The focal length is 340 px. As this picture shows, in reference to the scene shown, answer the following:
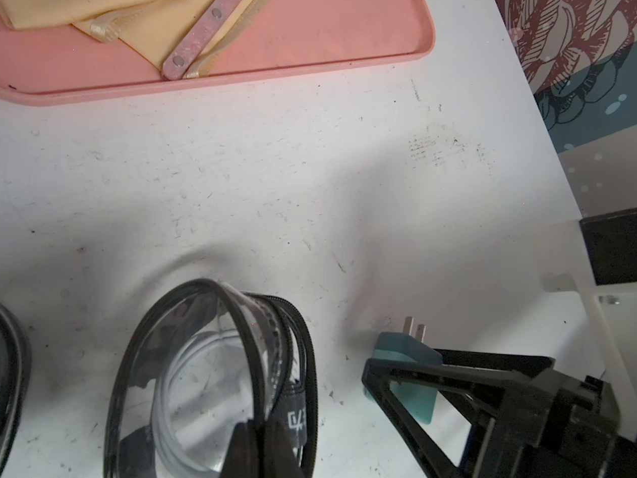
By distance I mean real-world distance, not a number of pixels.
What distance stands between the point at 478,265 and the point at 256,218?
22.7 centimetres

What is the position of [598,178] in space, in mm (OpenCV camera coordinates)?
(370, -75, 540)

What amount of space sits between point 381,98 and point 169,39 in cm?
18.6

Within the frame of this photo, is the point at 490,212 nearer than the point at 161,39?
No

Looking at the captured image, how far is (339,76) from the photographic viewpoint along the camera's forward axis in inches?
11.52

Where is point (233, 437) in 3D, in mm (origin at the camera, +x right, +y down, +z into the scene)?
(-22, 47, 82)

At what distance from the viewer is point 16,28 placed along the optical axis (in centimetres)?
14.3

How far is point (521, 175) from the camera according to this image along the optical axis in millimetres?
428

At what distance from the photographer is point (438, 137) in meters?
0.354

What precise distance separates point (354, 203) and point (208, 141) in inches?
4.72

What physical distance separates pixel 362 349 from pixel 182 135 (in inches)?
7.19

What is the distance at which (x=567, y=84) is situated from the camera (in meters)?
0.529

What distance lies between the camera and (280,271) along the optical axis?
223mm

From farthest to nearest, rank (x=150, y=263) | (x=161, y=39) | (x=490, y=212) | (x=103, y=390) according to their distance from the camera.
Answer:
(x=490, y=212) → (x=161, y=39) → (x=150, y=263) → (x=103, y=390)

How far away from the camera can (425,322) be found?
0.957ft

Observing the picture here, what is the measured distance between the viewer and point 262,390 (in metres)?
0.091

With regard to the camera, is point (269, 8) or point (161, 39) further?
point (269, 8)

